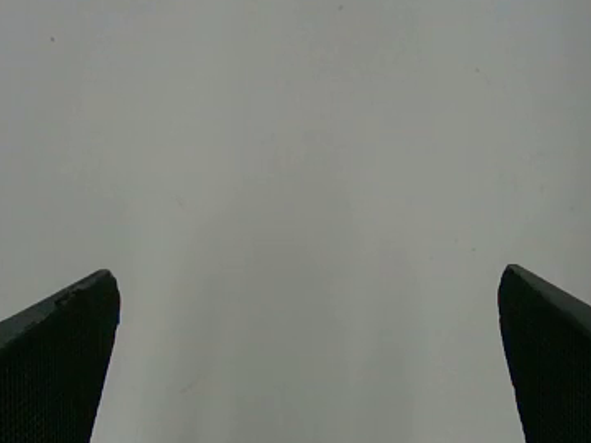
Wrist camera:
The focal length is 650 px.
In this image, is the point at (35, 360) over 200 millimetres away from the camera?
No.

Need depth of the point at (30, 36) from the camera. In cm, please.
Roughly 47.9 centimetres.

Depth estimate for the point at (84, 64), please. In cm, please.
Roughly 47.9 centimetres.

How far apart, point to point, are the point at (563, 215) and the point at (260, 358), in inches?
Roughly 10.8 inches.

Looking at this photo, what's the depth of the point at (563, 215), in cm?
Roughly 51.6 centimetres.

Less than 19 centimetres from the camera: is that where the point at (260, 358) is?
No.

